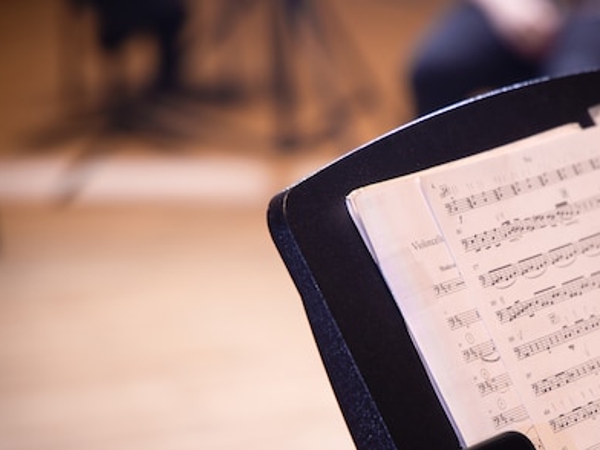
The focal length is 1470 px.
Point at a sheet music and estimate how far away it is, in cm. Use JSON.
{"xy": [440, 303], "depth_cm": 108.0}
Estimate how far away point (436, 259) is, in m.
1.087
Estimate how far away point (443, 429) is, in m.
1.068
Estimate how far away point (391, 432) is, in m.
1.054
